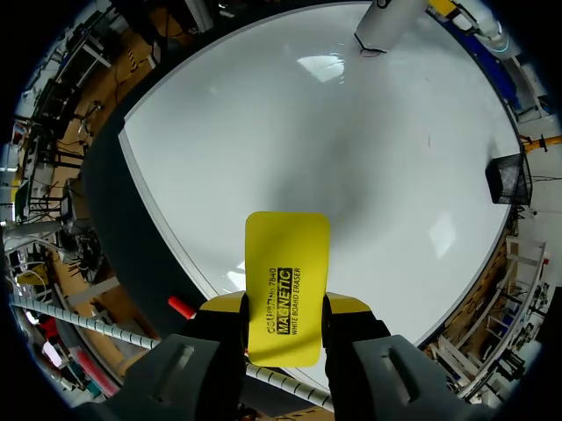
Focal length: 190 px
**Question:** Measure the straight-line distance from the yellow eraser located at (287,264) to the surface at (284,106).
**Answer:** 16.7cm.

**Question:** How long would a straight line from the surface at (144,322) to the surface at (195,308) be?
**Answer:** 13.3cm.

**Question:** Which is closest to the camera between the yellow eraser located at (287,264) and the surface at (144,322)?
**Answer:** The yellow eraser located at (287,264).

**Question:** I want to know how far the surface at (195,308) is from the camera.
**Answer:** 19.5cm.

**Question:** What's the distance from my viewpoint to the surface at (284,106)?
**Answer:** 18.0cm.

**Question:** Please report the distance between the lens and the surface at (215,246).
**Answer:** 18.7cm.

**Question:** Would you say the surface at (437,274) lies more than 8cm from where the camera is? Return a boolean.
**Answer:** True

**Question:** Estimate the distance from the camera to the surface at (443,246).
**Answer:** 18.4cm.

